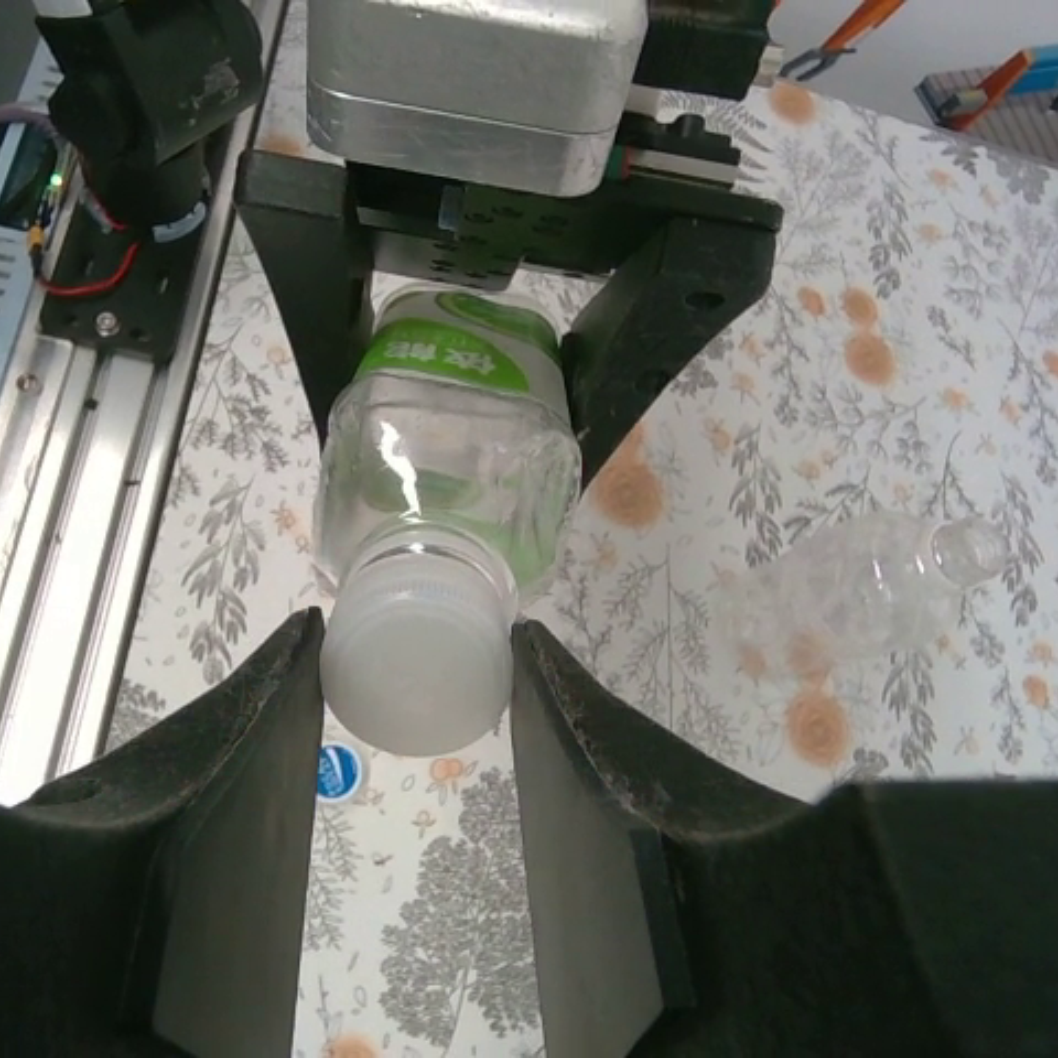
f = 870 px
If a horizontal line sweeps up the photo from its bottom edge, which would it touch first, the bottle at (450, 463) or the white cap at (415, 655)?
The white cap.

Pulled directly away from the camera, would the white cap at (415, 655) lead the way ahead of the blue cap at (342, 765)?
No.

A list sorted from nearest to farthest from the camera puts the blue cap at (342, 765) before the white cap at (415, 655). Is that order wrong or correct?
Wrong.

